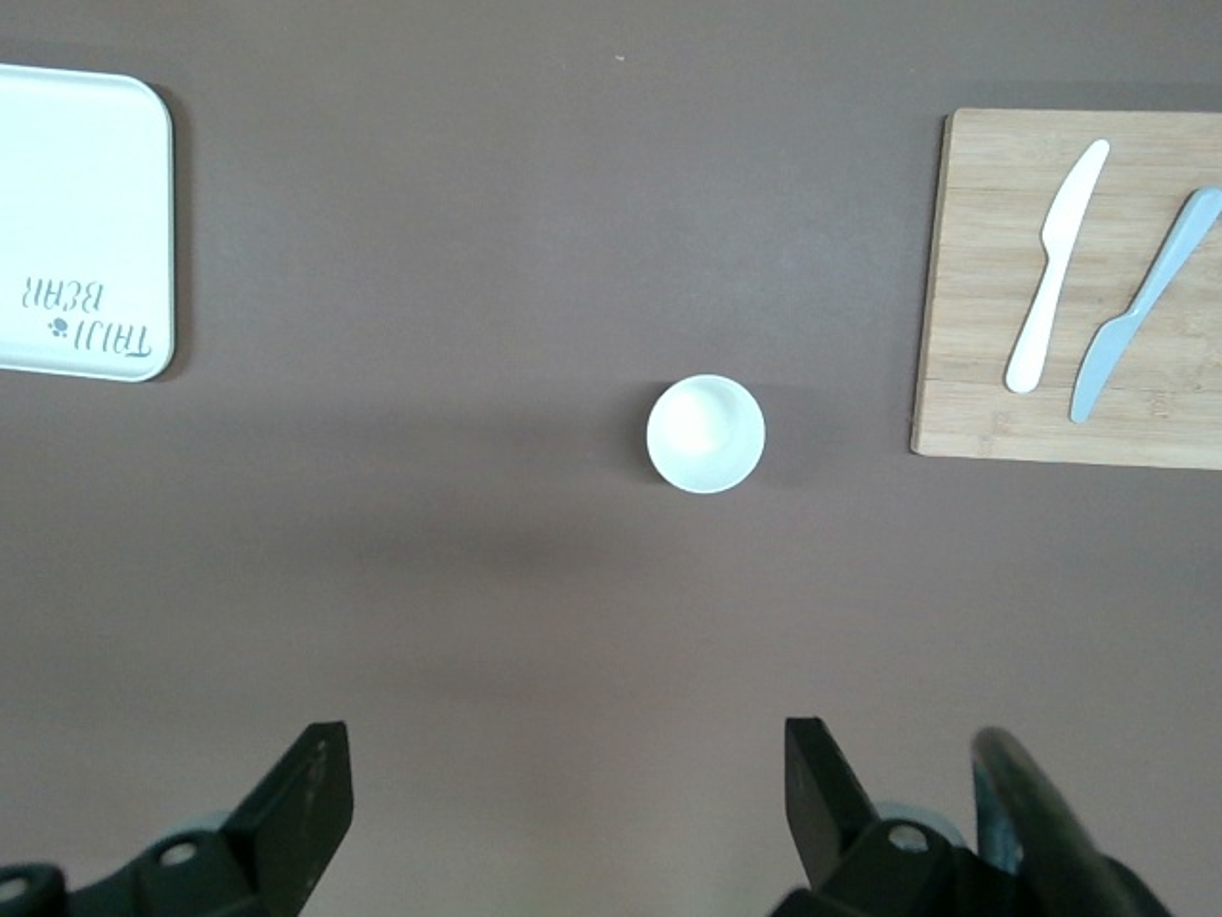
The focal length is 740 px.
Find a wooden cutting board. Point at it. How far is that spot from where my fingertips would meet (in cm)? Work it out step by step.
Where the fingertips would meet: pixel (566, 730), depth ~ 16.4 cm
Wooden cutting board: pixel (974, 383), depth ~ 52.5 cm
Ahead = object depth - fingertip depth = 52.5 - 16.4 = 36.1 cm
Right of the fingertips ~ 26.8 cm
Down from the fingertips ~ -11.6 cm
Distance = sqrt(ahead**2 + right**2 + down**2) = sqrt(36.1**2 + 26.8**2 + (-11.6)**2) = 46.4 cm
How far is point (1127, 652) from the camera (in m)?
0.567
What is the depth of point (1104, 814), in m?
0.591
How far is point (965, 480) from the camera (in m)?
0.552
